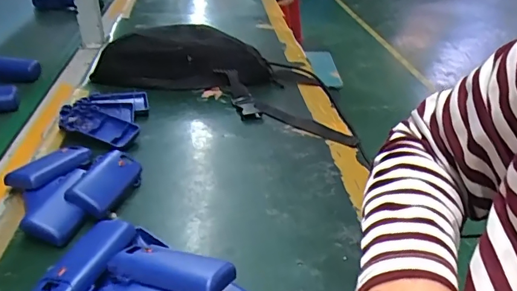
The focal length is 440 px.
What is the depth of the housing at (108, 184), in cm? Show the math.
Edge pixels: (131, 157), (82, 209)
Real size: about 7.4 cm
Apparent size = sqrt((131 - 82)^2 + (209 - 157)^2) = 71 px
Distance = focal length * real size / apparent size = 440 * 7.4 / 71 = 45.9 cm
